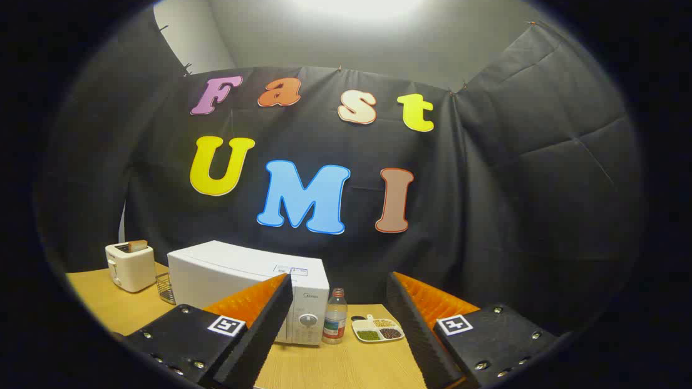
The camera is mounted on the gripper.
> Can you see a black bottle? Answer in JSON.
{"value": false}
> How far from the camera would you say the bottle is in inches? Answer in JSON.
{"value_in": 16.3}
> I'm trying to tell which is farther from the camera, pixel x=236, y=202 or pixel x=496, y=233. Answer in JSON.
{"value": "pixel x=236, y=202"}
